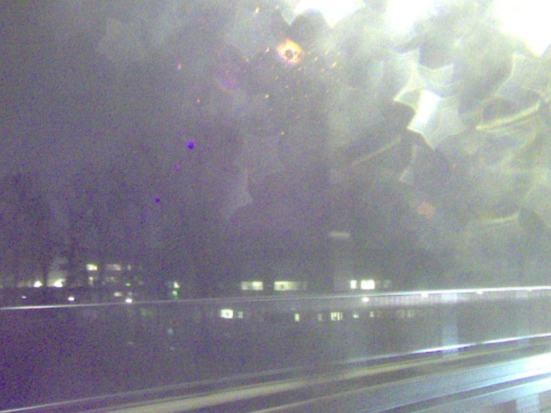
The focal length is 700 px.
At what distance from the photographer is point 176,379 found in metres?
68.0

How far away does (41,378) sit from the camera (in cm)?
6372

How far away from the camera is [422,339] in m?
10.8

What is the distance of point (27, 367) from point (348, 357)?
66.9 m

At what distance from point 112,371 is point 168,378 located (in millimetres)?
6814

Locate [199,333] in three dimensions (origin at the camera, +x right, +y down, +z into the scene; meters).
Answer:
(-0.79, 1.28, 7.28)

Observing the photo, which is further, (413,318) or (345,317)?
(413,318)

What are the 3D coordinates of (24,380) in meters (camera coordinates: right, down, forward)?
(-23.57, 15.86, 62.34)

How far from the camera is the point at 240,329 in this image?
25.3 feet

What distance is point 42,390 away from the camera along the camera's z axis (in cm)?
5728

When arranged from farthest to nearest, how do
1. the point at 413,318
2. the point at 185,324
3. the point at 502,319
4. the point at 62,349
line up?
1. the point at 502,319
2. the point at 413,318
3. the point at 185,324
4. the point at 62,349

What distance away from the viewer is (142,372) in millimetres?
72054

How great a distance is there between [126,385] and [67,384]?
5819mm

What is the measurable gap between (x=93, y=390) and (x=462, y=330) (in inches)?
2007

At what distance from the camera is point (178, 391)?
58.0 m

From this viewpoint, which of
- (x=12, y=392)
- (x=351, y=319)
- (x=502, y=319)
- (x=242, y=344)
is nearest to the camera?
(x=242, y=344)

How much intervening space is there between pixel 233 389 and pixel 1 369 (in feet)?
82.6

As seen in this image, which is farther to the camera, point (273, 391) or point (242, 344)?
point (273, 391)

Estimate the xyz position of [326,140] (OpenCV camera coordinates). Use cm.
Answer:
(64, -84, 987)

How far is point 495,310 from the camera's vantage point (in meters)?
12.5

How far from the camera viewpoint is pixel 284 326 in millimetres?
8296

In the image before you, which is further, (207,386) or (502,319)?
(207,386)

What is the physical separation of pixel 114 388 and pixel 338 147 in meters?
53.3
